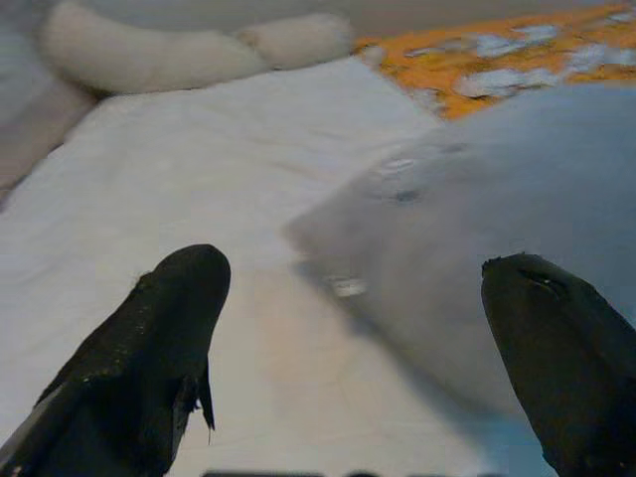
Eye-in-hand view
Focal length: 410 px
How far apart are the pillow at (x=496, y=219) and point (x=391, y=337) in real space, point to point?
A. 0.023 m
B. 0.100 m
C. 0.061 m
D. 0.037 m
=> B. 0.100 m
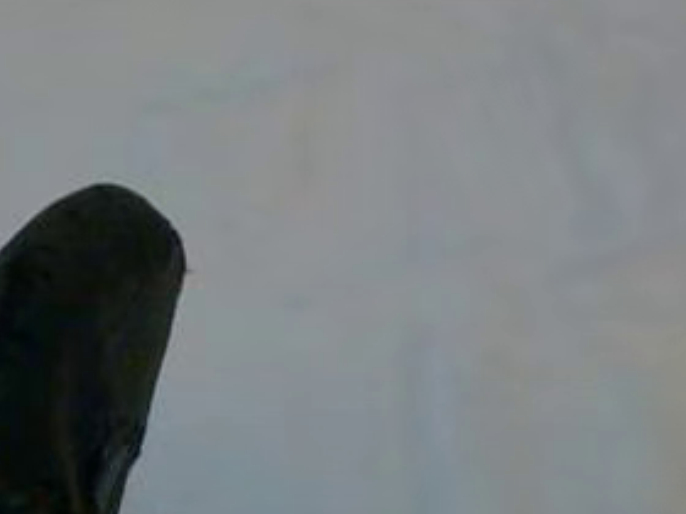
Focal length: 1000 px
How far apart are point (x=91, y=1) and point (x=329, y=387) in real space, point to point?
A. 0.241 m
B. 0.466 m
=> A. 0.241 m
